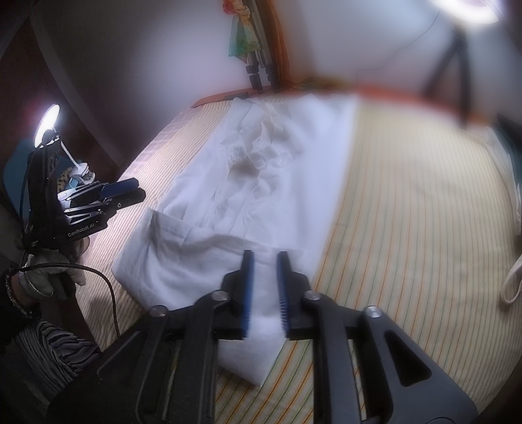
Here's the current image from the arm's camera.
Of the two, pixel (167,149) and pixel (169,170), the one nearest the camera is pixel (169,170).
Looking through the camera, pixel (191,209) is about 25 cm away.
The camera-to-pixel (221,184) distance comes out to 25 cm.
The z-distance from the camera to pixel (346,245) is 17 cm.
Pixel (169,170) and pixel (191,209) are 14 cm apart.
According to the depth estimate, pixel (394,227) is 16 cm from the camera.
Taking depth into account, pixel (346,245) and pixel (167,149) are 40 cm apart.
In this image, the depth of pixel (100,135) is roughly 117 cm.
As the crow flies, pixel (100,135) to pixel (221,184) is 165 cm.
